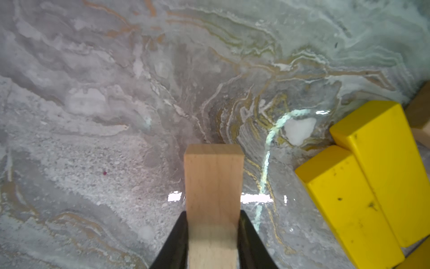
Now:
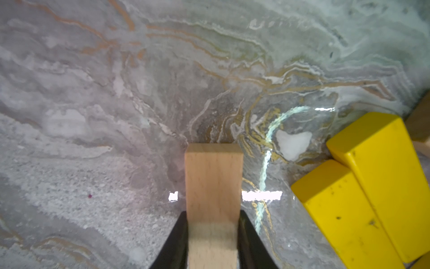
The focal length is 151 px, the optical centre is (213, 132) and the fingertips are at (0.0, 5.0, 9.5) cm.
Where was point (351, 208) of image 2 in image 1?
[352, 190]
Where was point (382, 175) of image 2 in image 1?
[381, 158]
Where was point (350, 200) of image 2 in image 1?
[351, 182]
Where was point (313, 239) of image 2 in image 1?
[315, 224]
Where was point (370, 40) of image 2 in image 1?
[373, 33]
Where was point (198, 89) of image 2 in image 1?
[212, 73]
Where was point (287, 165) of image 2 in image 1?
[292, 149]
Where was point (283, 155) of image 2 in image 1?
[288, 140]
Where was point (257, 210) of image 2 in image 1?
[262, 193]
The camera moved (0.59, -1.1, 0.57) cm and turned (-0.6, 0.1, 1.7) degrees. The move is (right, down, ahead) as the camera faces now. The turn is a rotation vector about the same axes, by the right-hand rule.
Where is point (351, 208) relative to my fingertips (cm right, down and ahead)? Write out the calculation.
Match in image 1: (352, 190)
Lens distortion: small
With the camera's turn undone = (352, 190) rotated by (0.6, -0.1, -1.7) degrees = (353, 184)
Shift in y = 184 - 208 = -24 px
Pixels from centre = 184 - 132 = 52 px
Depth = (focal length · move down - pixels from centre · move ahead) / shift = (151 · (-1.1) - 52 · 0.57) / (-24) = (-166.1 - 29.64) / (-24) = -195.74 / (-24) = 8.2 cm
Right of the camera ≈ 7.5 cm
Down from the camera ≈ 3.9 cm
From the fingertips = (right, down, depth) - fingertips = (7.5, 3.9, 8.2) - (0.0, 5.0, 9.5) = (7.5, -1.1, -1.3) cm
If I closed now, would that point be between the fingertips? no
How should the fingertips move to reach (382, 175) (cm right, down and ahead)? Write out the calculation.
Match in image 1: (381, 158)
Lens distortion: small
With the camera's turn undone = (381, 158) rotated by (0.6, -0.1, -1.7) degrees = (381, 151)
Shift in y = 151 - 175 = -24 px
Pixels from centre = 151 - 132 = 19 px
Depth = (focal length · move down - pixels from centre · move ahead) / shift = (151 · (-1.1) - 19 · 0.57) / (-24) = (-166.1 - 10.83) / (-24) = -176.93 / (-24) = 7.4 cm
Right of the camera = (x - centre x) · depth / focal length = (382 - 213) · 7.4 / 151 = 8.3 cm
Down from the camera = (y - centre y) · depth / focal length = (175 - 132) · 7.4 / 151 = 2.1 cm
From the fingertips = (right, down, depth) - fingertips = (8.3, 2.1, 7.4) - (0.0, 5.0, 9.5) = (8.3, -2.9, -2.1) cm
If I closed now, would that point be between the fingertips? no
